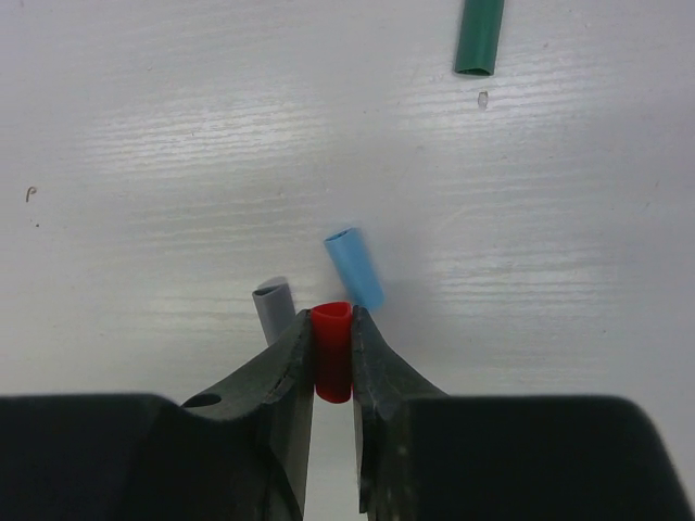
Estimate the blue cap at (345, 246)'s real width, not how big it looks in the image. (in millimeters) 12 mm
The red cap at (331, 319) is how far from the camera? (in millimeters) 129 mm
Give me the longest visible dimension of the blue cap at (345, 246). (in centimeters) 3.2 cm
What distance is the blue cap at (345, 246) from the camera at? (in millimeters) 156 mm
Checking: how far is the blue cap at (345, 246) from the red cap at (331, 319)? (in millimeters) 36 mm
